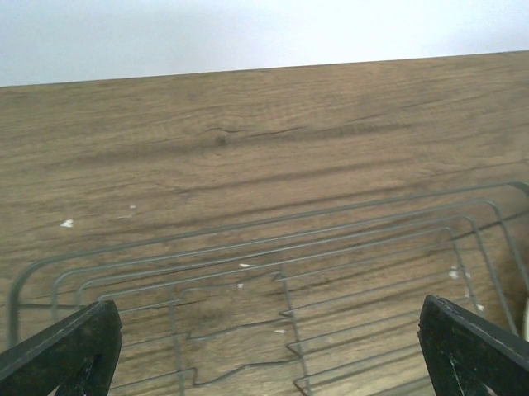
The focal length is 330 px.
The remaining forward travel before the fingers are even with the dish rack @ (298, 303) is 18 cm.
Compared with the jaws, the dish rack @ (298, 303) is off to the right.
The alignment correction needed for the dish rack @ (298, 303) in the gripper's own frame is 3 cm right and 16 cm down.
